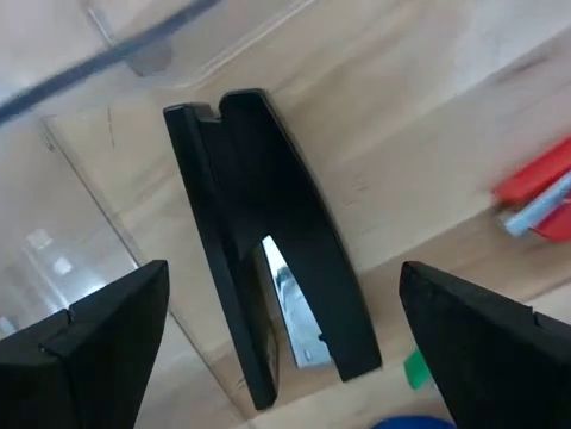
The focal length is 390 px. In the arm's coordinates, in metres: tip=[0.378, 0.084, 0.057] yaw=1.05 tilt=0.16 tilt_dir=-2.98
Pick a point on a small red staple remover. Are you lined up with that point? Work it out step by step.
Small red staple remover: pixel (569, 186)
Where the gripper would land: (287, 254)
Offset right in the picture ≈ 0.093 m
Offset up in the picture ≈ 0.025 m
Picture right, in the arm's axes = (cos(yaw), sin(yaw)) = (cos(1.05), sin(1.05)) = (0.498, 0.867)
Picture up, in the arm's axes = (-sin(yaw), cos(yaw)) = (-0.867, 0.498)
Move = offset right * picture right + offset up * picture up = 0.093 * (0.498, 0.867) + 0.025 * (-0.867, 0.498) = (0.025, 0.093) m
Goal = tip + move = (0.378, 0.084) + (0.025, 0.093) = (0.403, 0.177) m
Distance to move = sqrt(0.025^2 + 0.093^2) = 0.096 m
Lined up (within 0.02 m)? 0.096 >= 0.02, so no
